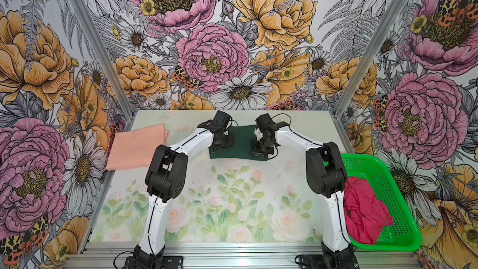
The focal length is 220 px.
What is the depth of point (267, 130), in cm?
79.7
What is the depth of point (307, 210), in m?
0.89
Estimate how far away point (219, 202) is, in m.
0.91
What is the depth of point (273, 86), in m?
1.14
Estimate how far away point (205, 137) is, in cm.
71.1
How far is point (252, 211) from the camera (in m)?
0.88
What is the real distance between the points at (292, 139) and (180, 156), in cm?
35.5
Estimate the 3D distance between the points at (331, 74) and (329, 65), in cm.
5.8
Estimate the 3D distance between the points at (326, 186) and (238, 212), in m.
0.40
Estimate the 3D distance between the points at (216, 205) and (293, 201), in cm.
32.0
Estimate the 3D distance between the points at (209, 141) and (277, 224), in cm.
43.3
